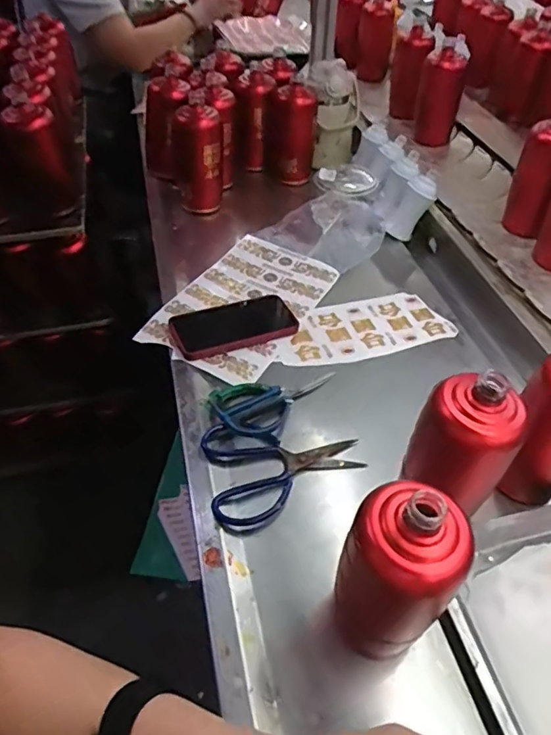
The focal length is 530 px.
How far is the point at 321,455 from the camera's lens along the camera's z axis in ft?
1.90

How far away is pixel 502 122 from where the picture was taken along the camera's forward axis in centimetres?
127.0

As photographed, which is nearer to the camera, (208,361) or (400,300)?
(208,361)

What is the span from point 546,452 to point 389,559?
24.5 centimetres

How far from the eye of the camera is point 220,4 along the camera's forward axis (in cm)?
141.5

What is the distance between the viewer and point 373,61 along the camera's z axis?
1533 mm

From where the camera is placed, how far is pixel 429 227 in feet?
3.04

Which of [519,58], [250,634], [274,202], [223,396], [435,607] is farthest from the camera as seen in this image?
[519,58]

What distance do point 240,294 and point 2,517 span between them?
0.93 metres

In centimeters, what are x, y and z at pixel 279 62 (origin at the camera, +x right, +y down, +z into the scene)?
(0.9, -63.0, 108.7)

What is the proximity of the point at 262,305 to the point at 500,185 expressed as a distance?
57.7 centimetres

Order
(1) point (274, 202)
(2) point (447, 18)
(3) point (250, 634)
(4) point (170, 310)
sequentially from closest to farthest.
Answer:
(3) point (250, 634), (4) point (170, 310), (1) point (274, 202), (2) point (447, 18)

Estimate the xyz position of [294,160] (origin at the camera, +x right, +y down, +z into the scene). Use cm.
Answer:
(3.8, -40.5, 102.9)

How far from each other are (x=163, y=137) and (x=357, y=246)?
0.43 m

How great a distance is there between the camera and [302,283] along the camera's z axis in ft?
2.68

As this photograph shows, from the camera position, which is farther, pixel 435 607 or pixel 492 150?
pixel 492 150

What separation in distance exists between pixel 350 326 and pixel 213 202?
0.39 meters

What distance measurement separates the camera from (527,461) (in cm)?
52.3

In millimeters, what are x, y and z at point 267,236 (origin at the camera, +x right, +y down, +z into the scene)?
(-14, -227, 910)

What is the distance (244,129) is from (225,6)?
724 millimetres

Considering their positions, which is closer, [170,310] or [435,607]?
[435,607]

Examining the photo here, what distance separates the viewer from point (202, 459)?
577 mm

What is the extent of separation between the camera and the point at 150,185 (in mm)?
1048
